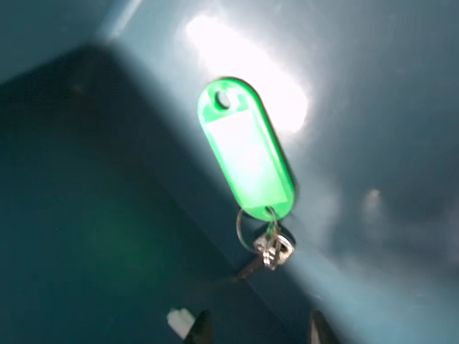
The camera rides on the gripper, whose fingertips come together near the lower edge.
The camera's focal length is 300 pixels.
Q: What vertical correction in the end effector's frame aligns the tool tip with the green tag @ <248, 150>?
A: Up 4.0 centimetres
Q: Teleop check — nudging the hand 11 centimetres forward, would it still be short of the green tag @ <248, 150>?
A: No
